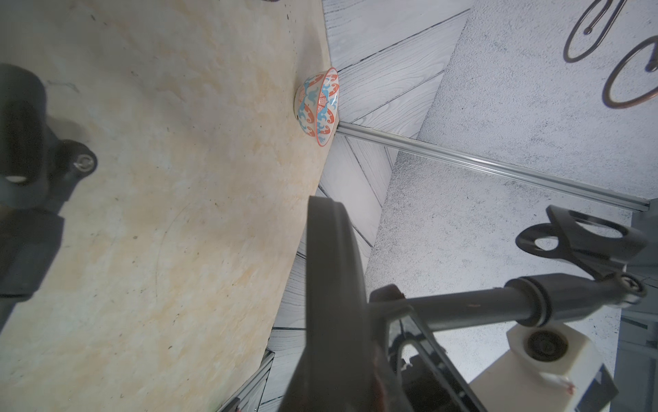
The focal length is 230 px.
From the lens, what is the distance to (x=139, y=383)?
23.8cm

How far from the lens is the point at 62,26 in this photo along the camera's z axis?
12.4cm

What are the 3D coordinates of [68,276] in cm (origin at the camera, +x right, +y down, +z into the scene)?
(-18.2, 3.6, 15.5)

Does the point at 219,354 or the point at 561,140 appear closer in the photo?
the point at 219,354

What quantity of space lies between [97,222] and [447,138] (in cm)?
77.4

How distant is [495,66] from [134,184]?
60.8cm

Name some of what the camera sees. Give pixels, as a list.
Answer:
- pole (470, 308)
- bowl (319, 107)
- clip (583, 239)

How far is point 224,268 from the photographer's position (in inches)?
13.05

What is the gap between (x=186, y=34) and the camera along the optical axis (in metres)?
0.189

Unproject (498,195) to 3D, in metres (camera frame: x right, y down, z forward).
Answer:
(0.514, -0.069, 0.735)

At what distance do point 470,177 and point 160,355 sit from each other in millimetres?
847

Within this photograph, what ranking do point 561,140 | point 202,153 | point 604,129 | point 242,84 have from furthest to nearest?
point 561,140, point 604,129, point 242,84, point 202,153

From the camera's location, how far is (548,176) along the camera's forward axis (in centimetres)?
70.3

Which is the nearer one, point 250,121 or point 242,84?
point 242,84

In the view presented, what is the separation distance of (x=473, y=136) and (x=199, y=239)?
2.344ft

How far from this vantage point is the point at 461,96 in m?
0.547

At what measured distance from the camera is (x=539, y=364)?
0.126 meters

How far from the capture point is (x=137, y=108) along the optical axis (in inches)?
6.65
